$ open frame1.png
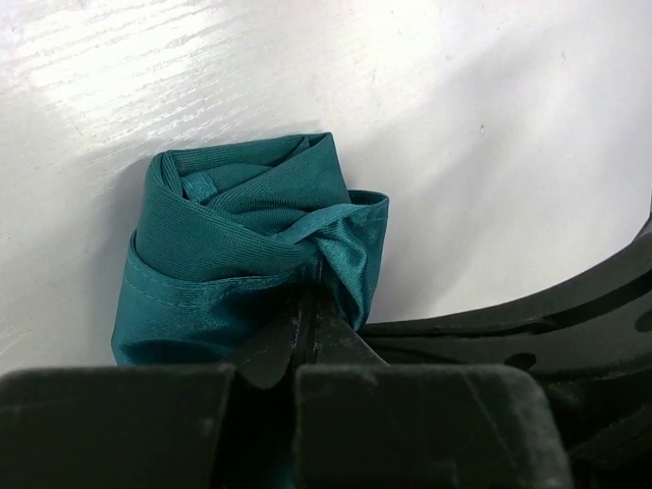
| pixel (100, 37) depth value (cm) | 9.8 |
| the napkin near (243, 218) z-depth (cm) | 11.4 |
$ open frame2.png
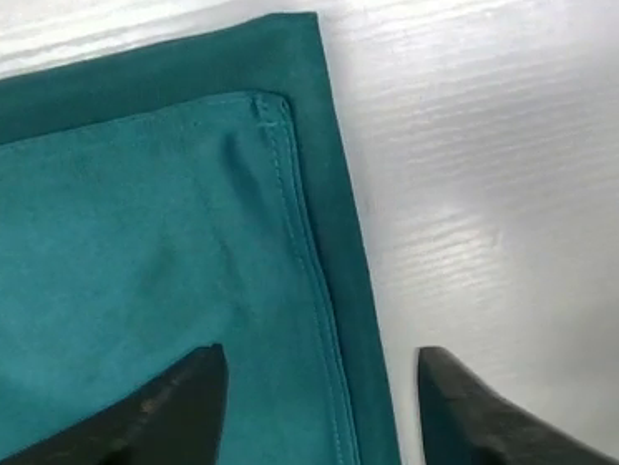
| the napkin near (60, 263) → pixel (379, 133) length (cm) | 10.6 |
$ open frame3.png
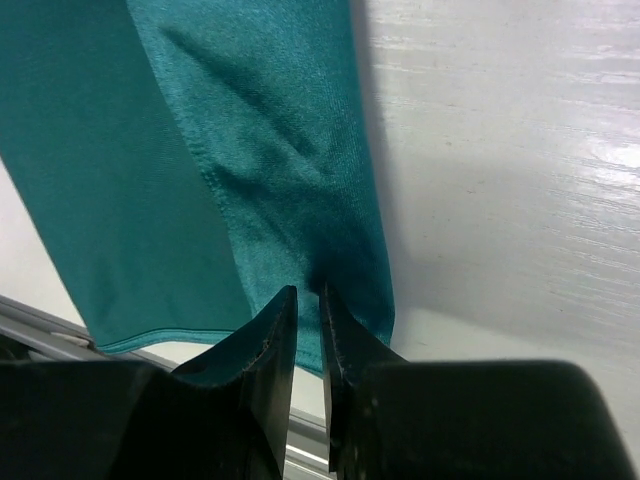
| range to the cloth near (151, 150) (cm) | 16.0 |
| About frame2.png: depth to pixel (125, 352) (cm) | 21.3 |
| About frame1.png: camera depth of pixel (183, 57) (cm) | 11.1 |
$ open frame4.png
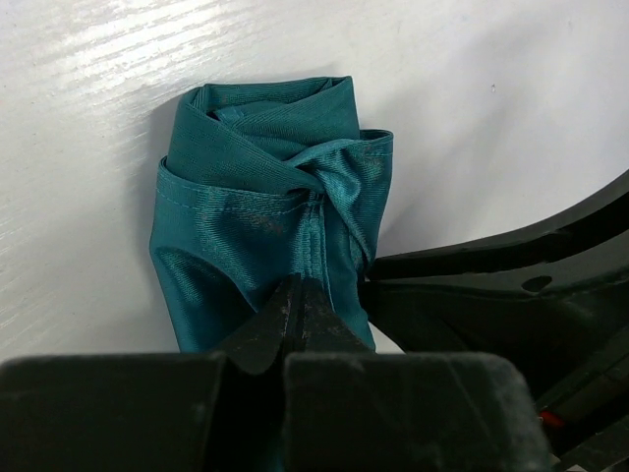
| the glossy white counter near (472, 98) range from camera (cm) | 21.1 |
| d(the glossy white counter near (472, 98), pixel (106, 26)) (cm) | 17.9 |
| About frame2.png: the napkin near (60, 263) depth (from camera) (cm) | 20.4 |
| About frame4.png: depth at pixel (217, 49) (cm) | 12.6 |
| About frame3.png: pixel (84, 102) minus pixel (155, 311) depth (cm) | -5.4 |
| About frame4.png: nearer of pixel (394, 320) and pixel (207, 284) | pixel (207, 284) |
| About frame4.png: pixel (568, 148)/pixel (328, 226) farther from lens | pixel (568, 148) |
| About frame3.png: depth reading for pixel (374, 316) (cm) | 15.5 |
